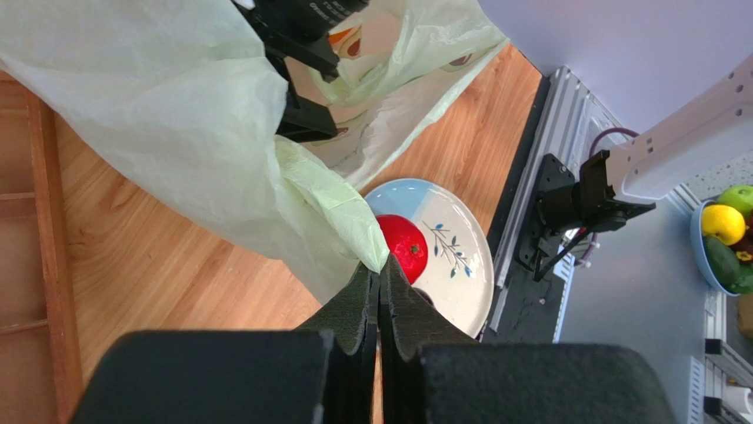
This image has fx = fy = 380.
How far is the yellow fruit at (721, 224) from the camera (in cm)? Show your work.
Physical span ≈ 6.5 cm
Edge pixels: (716, 237), (730, 206)
Apparent span = sqrt((730 - 716)^2 + (237 - 206)^2) = 34 px
Depth = focal length * physical span / apparent span = 380 * 6.5 / 34 = 72.6 cm
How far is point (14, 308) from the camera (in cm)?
26.6
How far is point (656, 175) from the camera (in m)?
0.38
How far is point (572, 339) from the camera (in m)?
0.54
